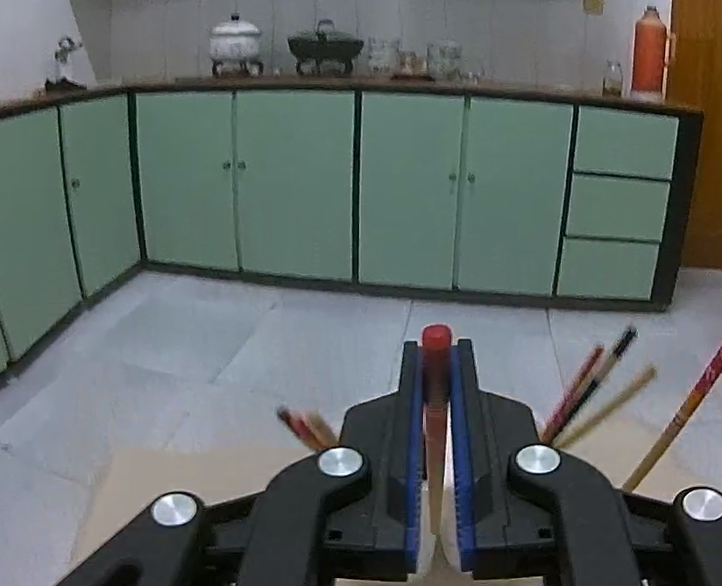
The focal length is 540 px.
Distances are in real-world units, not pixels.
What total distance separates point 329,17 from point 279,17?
236 mm

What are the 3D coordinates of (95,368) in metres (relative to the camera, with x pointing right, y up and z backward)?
(-0.825, -0.253, -1.510)

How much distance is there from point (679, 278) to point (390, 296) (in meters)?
1.308

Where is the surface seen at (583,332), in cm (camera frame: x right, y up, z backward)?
(75.2, -14.9, -171.9)

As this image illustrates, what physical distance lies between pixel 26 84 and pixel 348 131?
145.3 centimetres

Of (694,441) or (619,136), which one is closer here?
(694,441)

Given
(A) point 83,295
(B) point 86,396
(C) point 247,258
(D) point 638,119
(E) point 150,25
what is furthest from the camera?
(E) point 150,25

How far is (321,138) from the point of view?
1805 mm

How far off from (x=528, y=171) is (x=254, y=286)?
1120 millimetres

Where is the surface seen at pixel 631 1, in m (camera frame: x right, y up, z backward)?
(1.112, 1.203, -1.787)

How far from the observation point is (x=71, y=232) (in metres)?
1.679

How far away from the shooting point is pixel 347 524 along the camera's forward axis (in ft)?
0.247

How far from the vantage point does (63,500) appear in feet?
3.339

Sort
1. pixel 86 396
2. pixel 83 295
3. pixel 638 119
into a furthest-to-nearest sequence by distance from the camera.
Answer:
pixel 83 295
pixel 638 119
pixel 86 396

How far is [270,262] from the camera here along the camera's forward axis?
2.056 meters

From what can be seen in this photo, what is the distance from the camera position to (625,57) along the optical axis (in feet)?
6.214

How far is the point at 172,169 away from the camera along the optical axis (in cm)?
198.2

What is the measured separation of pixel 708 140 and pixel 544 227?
101.5cm

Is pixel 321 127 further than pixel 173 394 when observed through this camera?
Yes

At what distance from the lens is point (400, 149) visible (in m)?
1.759

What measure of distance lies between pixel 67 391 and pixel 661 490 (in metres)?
1.486

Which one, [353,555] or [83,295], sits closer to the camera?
[353,555]

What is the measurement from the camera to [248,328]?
1.782 m
